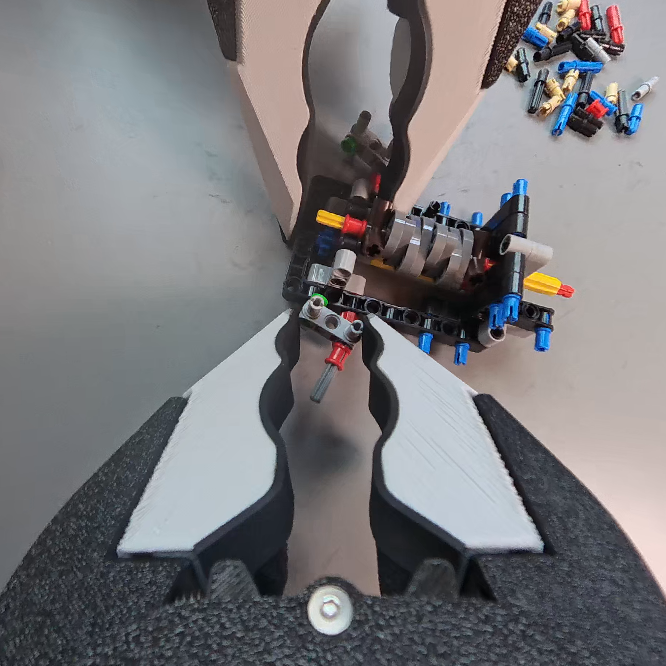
Operator: What's the distance to the spot at pixel column 236, row 514 from the camera position (inches)?
Robot: The camera is 2.6 inches from the spot at pixel column 236, row 514.
Operator: Give me the range from the camera to the spot at pixel column 521, row 370. (Unit: inches)
Robot: Maybe 6.8 inches.
Operator: Distance of the spot at pixel column 291, row 438 relative to the spot at pixel column 79, row 492 (inches)?
Robot: I'd say 3.4 inches.
